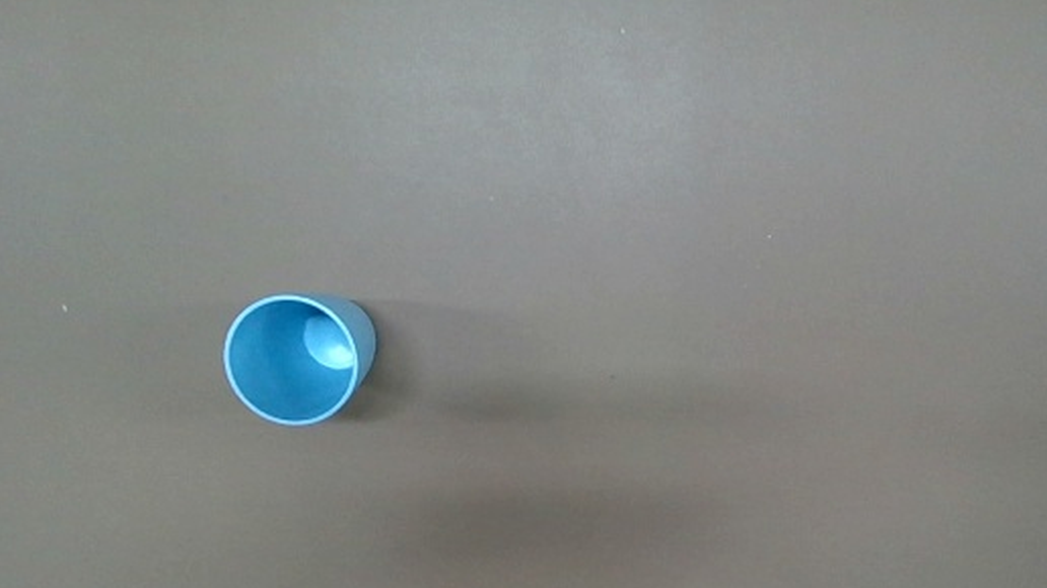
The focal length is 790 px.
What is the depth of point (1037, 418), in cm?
60.8
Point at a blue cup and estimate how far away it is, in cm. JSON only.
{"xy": [293, 359], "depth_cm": 53.8}
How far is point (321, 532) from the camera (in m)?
0.595
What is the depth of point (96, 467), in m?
0.573
